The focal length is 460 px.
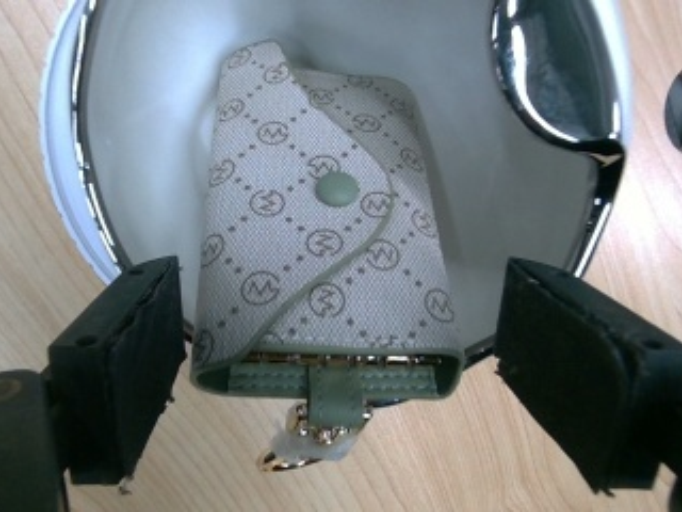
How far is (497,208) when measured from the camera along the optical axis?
132 millimetres

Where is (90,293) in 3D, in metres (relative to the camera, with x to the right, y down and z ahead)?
(-0.096, 0.014, 0.169)

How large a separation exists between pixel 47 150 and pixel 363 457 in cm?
18.8

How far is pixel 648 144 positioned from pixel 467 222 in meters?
0.201

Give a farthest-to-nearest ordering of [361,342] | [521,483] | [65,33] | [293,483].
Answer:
[521,483], [293,483], [65,33], [361,342]

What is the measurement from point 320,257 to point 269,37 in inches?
3.54

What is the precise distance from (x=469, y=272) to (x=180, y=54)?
102 mm

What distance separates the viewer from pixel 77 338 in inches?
2.41

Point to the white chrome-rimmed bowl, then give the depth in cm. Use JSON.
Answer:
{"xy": [158, 97], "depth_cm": 13.1}

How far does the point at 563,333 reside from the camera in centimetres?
7.9

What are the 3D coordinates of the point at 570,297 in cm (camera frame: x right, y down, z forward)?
(3.8, 0.7, 8.0)

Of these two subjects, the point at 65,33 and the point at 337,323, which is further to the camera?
the point at 65,33

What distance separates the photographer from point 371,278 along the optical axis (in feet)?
0.309

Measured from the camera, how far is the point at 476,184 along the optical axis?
0.441ft

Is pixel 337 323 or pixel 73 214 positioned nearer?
pixel 337 323

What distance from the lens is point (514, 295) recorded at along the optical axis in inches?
3.62

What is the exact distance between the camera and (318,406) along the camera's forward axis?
3.34 inches

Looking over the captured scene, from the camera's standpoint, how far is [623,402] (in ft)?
0.223
